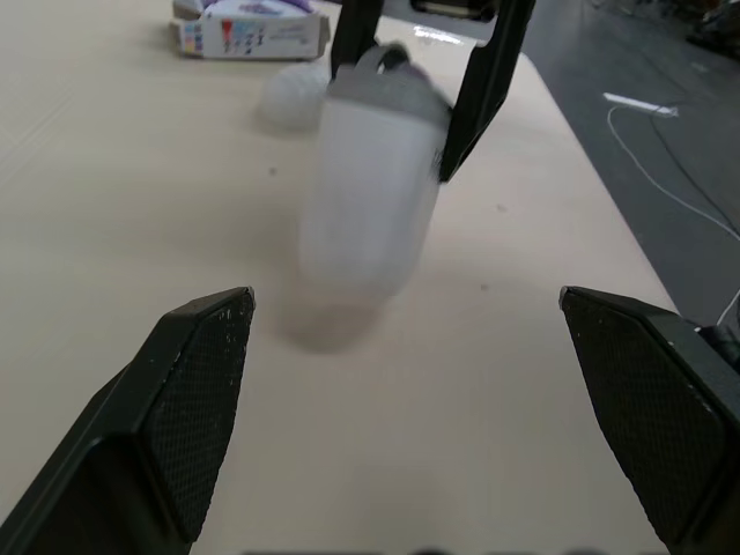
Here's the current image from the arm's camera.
the pack seen at (249, 28) depth (centimetres): 35.7
distance camera to the spot at pixel (467, 96) (centimetres): 15.8
true distance the spot at pixel (496, 100) to the pack seen at (249, 28) (centimetres): 28.5
3D distance between the spot at pixel (467, 96) and the spot at pixel (392, 115) (centimetres): 2.9
depth of the spot at pixel (189, 516) (centimetres): 6.6
the spot at pixel (496, 100) distance to camera (centimetres): 15.5
direct distance the spot at pixel (398, 63)–the spot at pixel (608, 200) (centimetres): 25.2
